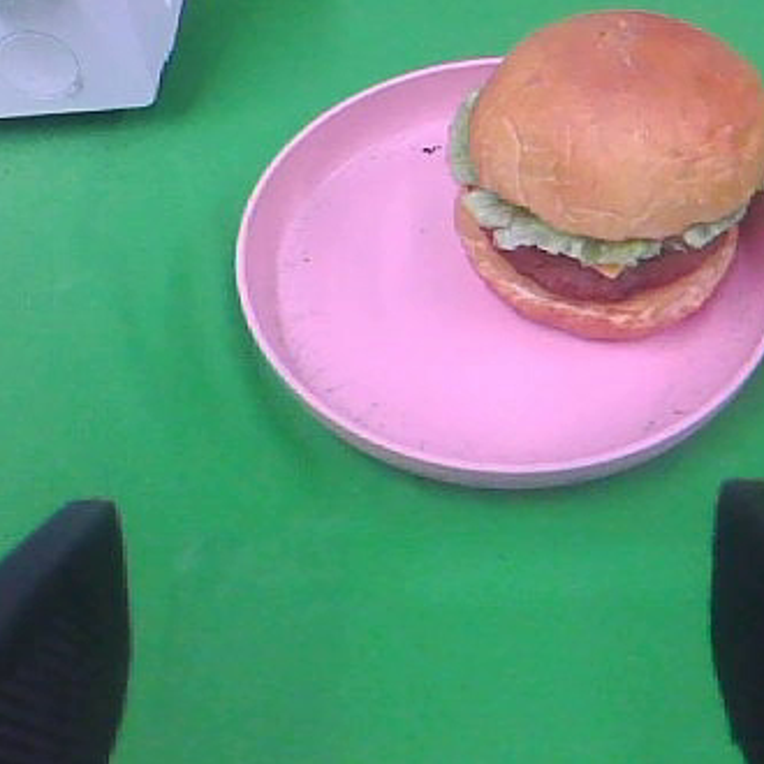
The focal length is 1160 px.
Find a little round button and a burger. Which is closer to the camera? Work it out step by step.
Little round button: at (38, 65), depth ≈ 50.2 cm
Burger: at (614, 149), depth ≈ 36.6 cm
Compare the depths: 36.6 < 50.2
Answer: burger
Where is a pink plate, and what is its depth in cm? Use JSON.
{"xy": [371, 316], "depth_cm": 44.6}
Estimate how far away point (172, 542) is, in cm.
40.0
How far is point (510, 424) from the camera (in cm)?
40.9
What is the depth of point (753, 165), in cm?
37.9
